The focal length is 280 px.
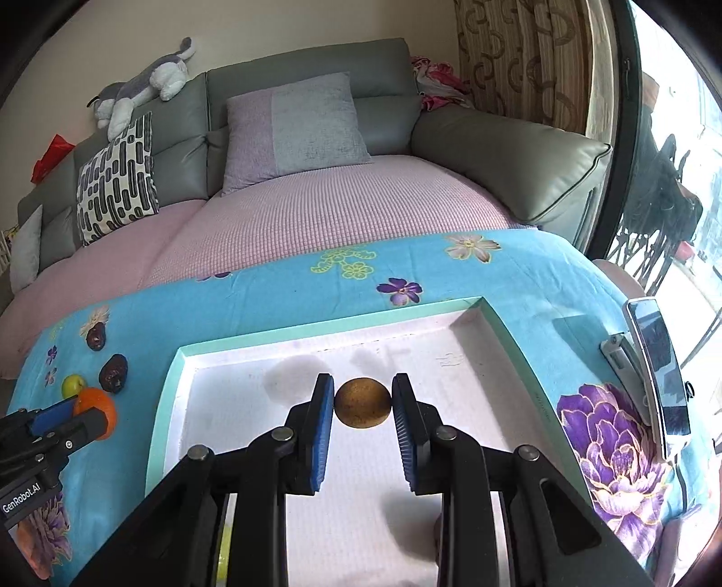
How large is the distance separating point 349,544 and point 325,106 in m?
0.87

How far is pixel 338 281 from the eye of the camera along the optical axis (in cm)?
31.9

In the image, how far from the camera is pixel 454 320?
25.1 centimetres

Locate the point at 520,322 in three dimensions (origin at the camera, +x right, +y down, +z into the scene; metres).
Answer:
(0.164, 0.012, 0.247)

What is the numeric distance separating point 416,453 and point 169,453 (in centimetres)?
21.0

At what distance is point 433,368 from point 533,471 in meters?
0.17

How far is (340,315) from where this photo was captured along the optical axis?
0.915 ft

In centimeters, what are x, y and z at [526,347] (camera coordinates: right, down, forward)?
(15.7, 3.5, 22.3)

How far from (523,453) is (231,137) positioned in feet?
2.92

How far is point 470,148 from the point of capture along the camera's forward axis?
0.55 m

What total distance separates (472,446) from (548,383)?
0.597ft

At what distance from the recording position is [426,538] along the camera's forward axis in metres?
0.13

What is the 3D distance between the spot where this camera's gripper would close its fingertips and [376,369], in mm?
101

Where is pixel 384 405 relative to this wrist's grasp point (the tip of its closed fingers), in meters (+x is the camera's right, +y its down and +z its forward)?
(0.010, 0.007, -0.009)

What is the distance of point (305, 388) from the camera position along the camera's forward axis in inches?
8.65

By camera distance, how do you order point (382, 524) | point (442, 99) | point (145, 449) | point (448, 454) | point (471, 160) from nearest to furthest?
point (448, 454)
point (382, 524)
point (145, 449)
point (471, 160)
point (442, 99)

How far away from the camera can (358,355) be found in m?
0.24

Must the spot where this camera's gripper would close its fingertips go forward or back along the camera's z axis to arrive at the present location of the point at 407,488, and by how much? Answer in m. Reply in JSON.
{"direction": "forward", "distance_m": 0.025}

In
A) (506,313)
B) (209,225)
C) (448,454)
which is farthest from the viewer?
(209,225)

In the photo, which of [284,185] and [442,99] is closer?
[284,185]

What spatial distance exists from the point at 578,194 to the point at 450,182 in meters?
0.28

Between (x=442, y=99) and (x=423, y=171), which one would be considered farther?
(x=442, y=99)

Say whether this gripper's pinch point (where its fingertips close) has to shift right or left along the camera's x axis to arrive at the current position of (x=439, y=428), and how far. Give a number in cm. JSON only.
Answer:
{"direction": "right", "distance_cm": 2.4}

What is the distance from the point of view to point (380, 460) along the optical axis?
0.17 m

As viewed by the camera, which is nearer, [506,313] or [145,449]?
[145,449]

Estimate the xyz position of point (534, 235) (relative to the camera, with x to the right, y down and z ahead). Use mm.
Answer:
(285, -121, 372)

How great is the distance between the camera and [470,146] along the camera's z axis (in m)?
0.55
